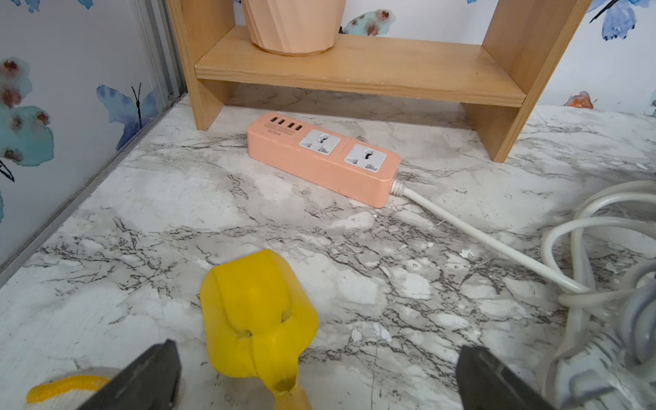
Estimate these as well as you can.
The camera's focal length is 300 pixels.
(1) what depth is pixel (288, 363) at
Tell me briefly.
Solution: 16.6 cm.
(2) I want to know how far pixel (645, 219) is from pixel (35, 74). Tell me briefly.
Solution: Roughly 61.2 cm in a straight line.
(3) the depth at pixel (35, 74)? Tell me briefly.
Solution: It's 27.1 cm away.
